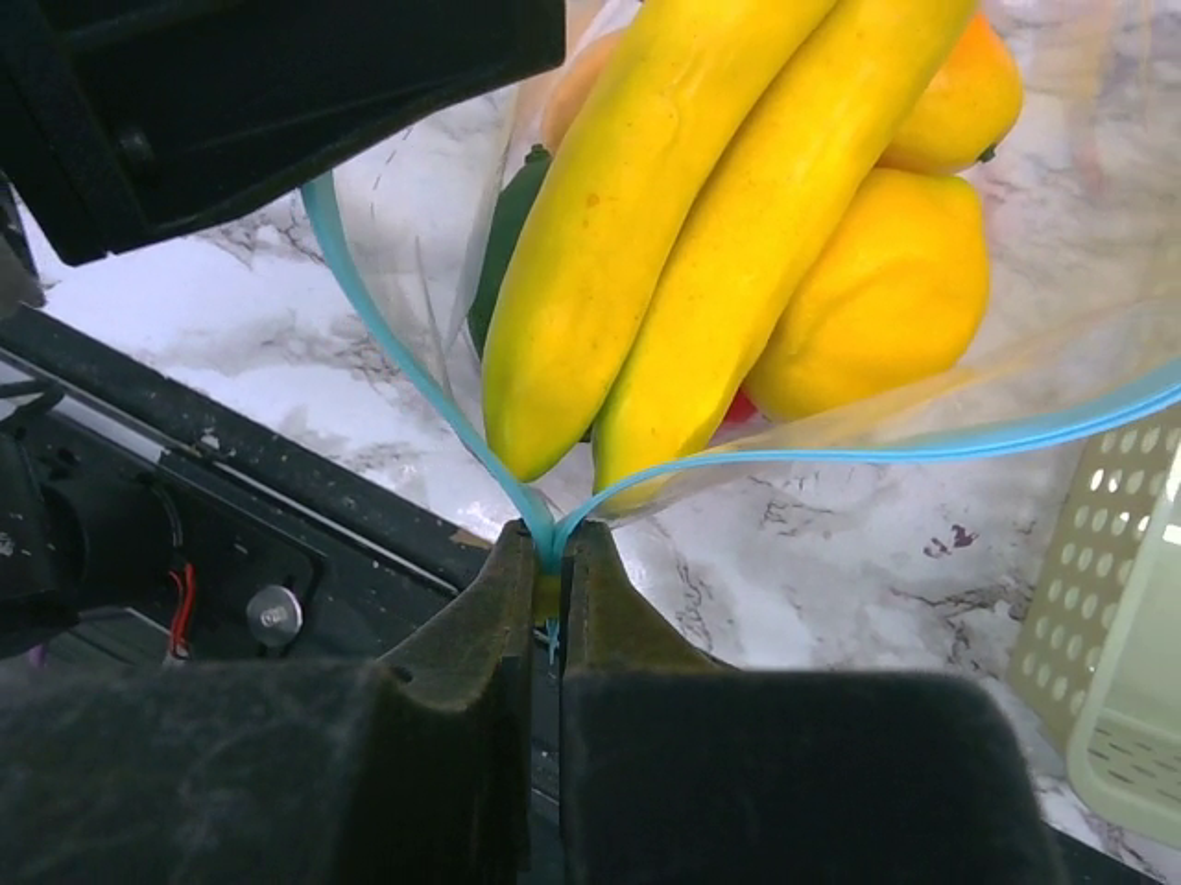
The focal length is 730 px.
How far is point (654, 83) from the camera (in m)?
0.154
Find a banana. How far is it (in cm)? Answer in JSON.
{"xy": [694, 63], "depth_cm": 15.2}
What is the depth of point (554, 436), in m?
0.170
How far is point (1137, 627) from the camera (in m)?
0.286
